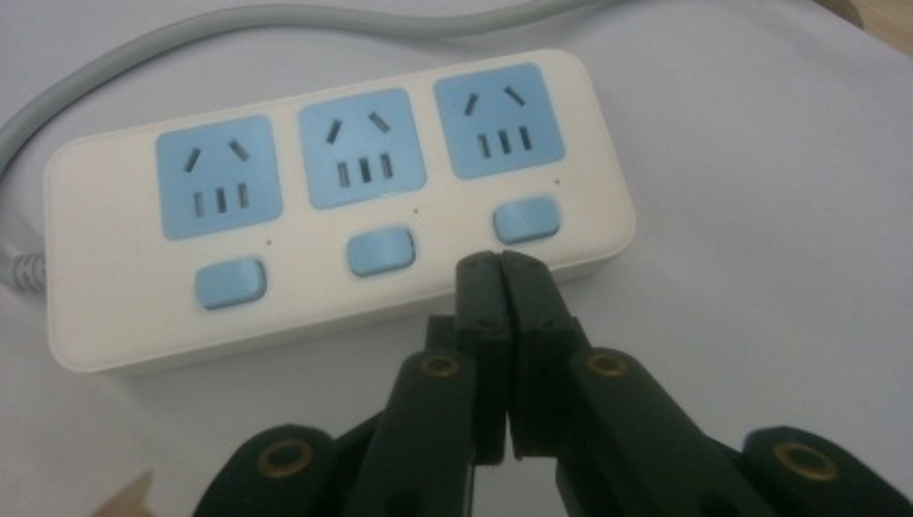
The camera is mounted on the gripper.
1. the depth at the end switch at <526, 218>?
about 134 mm
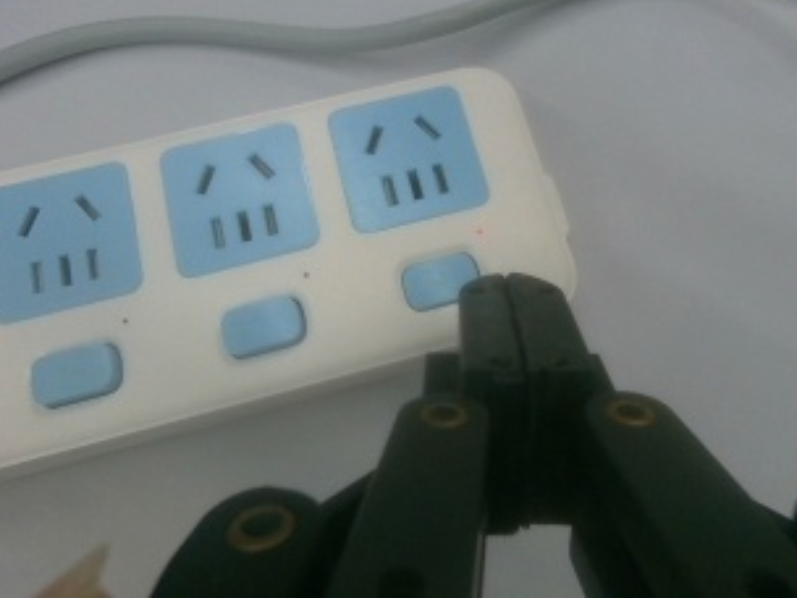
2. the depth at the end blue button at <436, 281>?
about 134 mm
